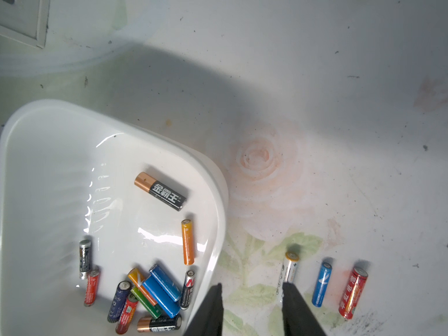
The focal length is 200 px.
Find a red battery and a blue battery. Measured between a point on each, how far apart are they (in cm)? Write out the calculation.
Red battery: pixel (348, 302), depth ≈ 19.5 cm
Blue battery: pixel (325, 271), depth ≈ 19.4 cm
Offset across the image ≈ 3.7 cm
Depth offset = 19.5 − 19.4 = 0.1 cm
Distance = √(offset across the image² + depth offset²) = √(3.7² + 0.1²) = 3.7 cm
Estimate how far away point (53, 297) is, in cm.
21.1
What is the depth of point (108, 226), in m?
0.215
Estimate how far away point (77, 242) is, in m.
0.218
